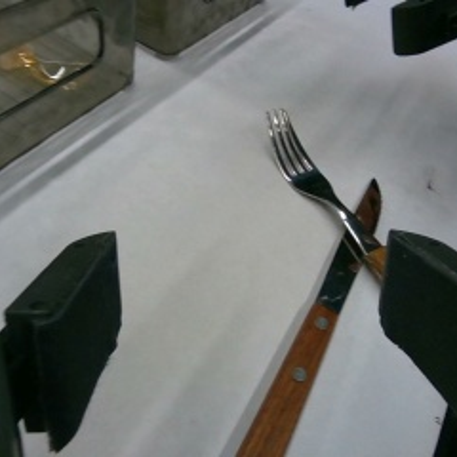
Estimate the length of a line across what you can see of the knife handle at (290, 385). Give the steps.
Physical span ~ 1.4 cm
Endpoints: (275, 378), (307, 393)
Apparent span = sqrt((307 - 275)**2 + (393 - 378)**2) = 35 px
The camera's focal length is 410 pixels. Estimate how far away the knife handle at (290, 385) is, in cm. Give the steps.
Depth = focal length * physical span / apparent span = 410 * 1.4 / 35 = 16.4 cm
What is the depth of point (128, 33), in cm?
23.8
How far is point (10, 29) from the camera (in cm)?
17.0
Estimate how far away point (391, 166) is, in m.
0.273
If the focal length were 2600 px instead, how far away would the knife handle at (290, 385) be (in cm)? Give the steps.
Depth = focal length * physical span / apparent span = 2600 * 1.4 / 35 = 104.0 cm
